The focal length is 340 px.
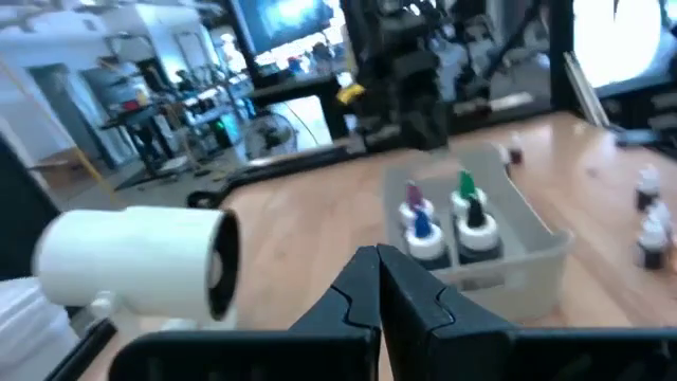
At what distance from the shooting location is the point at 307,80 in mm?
1184

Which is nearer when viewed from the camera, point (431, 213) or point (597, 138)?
point (431, 213)

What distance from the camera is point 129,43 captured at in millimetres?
4289

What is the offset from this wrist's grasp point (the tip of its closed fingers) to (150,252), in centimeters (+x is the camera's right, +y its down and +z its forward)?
(-17.6, 3.2, 18.8)

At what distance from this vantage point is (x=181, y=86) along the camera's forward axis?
14.688 feet

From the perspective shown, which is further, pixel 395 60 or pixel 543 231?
pixel 395 60

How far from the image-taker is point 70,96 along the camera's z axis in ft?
14.28

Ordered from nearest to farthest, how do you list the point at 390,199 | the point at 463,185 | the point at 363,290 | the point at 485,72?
the point at 363,290, the point at 463,185, the point at 390,199, the point at 485,72

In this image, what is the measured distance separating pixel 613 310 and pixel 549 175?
25.3cm

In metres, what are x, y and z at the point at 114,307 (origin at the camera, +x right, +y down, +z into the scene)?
(-0.195, 0.097, 0.291)

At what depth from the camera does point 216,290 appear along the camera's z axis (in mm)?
352

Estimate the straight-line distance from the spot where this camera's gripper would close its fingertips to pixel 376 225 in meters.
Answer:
0.40

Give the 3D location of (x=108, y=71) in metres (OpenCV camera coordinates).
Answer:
(-2.805, -1.480, 4.086)

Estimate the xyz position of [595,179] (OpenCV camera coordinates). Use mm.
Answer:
(336, -20, 449)

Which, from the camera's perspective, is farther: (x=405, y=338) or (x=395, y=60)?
(x=395, y=60)

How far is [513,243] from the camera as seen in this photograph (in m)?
0.38

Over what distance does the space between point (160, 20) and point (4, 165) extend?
3.14 m

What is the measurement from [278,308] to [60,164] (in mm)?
5737

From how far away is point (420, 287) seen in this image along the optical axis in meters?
0.07

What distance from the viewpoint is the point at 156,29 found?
426.0 centimetres

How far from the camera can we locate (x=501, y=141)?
2.103ft

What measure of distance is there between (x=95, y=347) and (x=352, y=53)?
0.63 meters

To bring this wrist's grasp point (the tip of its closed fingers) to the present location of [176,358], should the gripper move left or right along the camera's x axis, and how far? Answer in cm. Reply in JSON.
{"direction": "left", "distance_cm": 2.7}

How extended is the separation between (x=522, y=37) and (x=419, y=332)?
0.73m

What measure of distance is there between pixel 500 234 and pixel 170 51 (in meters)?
4.97

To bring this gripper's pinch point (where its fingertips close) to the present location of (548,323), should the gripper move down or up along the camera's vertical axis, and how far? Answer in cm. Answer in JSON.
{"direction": "down", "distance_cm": 9.0}

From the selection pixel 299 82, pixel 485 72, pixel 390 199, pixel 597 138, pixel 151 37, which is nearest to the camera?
pixel 390 199
